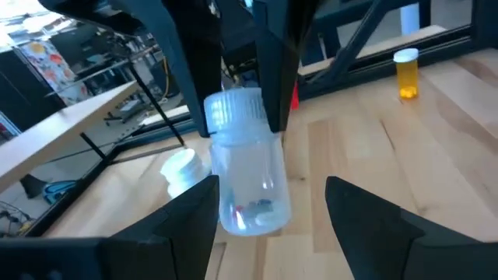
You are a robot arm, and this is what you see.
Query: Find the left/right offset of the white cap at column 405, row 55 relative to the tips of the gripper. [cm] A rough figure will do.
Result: I'd say 18 cm right.
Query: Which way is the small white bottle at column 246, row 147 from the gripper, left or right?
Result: I'm going with left.
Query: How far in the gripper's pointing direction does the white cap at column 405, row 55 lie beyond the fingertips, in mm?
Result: That'd be 235 mm.
